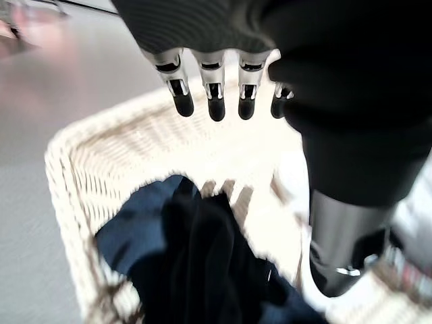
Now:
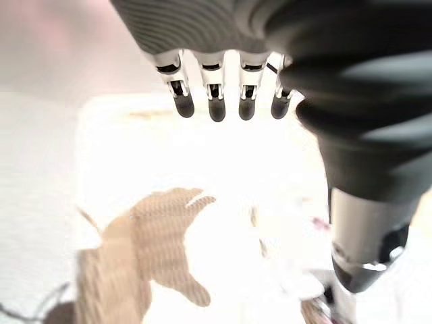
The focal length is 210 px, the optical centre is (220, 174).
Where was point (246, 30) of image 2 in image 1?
on the gripper
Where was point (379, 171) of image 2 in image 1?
on the gripper
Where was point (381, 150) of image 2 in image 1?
on the gripper
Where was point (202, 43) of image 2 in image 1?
on the gripper
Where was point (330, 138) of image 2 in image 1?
on the gripper
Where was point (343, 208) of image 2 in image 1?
on the gripper
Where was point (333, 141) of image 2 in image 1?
on the gripper
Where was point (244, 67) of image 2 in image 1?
on the gripper
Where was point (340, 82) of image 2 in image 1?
on the gripper
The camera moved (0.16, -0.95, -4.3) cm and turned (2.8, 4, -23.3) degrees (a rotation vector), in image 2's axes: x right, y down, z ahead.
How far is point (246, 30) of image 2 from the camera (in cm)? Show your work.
Match in image 1: it moves with the camera, so can't triangulate
Estimated depth: about 6.6 cm
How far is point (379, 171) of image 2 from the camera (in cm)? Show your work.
Match in image 1: it moves with the camera, so can't triangulate
Estimated depth: about 6.7 cm
